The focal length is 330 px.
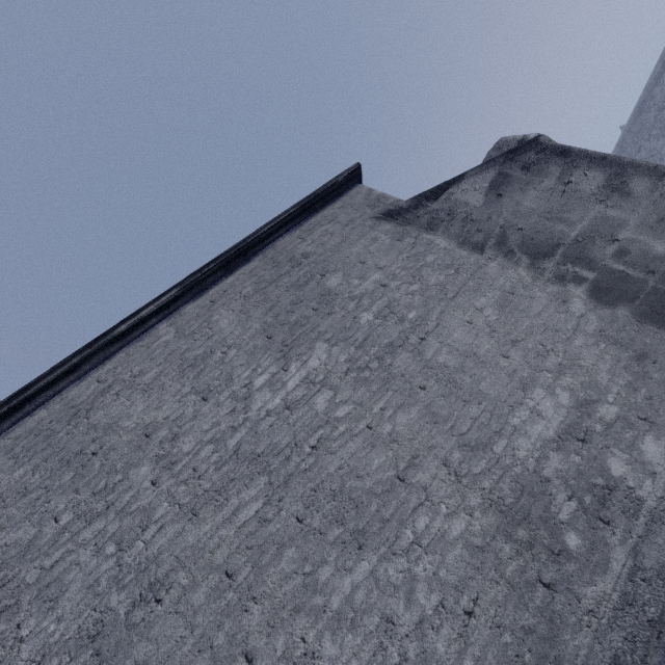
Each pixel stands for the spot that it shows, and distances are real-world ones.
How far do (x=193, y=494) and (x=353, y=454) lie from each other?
1493mm

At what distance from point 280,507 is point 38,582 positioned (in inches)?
82.3

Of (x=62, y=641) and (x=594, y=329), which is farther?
(x=594, y=329)

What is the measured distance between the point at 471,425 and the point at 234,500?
87.0 inches

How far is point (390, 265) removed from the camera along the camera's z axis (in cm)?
439

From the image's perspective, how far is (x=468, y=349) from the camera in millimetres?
3461

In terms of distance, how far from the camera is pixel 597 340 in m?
3.30

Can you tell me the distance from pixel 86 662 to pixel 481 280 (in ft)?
16.2

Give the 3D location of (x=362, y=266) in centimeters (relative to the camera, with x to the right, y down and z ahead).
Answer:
(40, -88, 446)

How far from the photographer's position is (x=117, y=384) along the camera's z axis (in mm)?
3896

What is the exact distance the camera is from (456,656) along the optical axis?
7.03 ft

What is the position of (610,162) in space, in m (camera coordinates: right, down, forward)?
(2.93, -1.79, 3.50)

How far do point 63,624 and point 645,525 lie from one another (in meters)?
4.42

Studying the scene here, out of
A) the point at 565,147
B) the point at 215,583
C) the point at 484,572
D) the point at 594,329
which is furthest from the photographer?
the point at 565,147

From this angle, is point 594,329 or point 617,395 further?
point 594,329

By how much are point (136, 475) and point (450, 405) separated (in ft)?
10.1

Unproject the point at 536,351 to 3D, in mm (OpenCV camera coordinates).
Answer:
(2044, 192, 3328)

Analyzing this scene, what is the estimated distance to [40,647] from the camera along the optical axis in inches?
98.7

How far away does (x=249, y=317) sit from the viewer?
421 cm

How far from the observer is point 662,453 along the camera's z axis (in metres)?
2.64

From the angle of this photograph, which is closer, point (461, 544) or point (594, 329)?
point (461, 544)

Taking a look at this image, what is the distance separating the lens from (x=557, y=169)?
3775 mm

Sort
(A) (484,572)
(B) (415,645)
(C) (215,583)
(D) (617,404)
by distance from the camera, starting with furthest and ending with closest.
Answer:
(D) (617,404) > (C) (215,583) > (A) (484,572) > (B) (415,645)
